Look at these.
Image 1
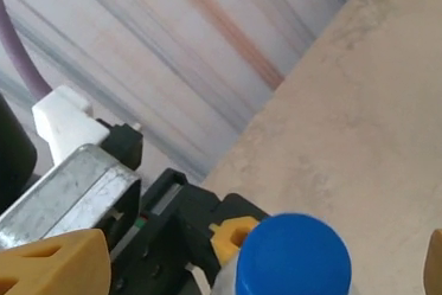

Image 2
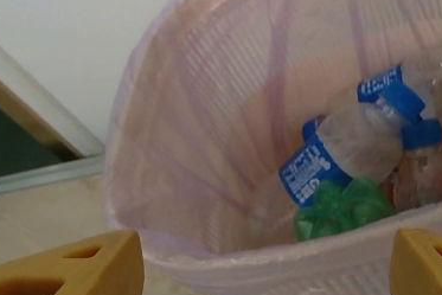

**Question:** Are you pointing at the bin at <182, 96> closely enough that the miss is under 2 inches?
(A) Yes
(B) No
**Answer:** (B)

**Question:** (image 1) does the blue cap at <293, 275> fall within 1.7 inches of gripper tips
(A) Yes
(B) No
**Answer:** (A)

